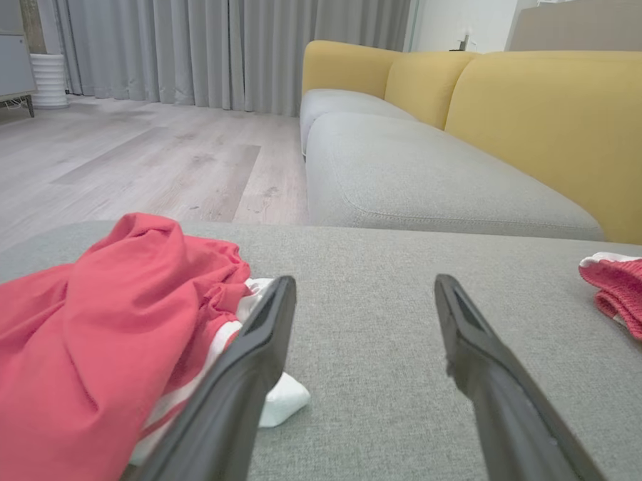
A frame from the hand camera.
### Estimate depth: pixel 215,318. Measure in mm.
Approximately 196 millimetres.

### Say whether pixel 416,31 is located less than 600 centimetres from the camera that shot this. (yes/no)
Yes.

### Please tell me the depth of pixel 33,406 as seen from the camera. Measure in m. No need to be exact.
Approximately 0.14 metres.

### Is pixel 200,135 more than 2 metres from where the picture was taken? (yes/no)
Yes.

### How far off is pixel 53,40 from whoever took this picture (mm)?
Approximately 3055 millimetres.

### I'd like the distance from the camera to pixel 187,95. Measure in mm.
Approximately 3442 millimetres.

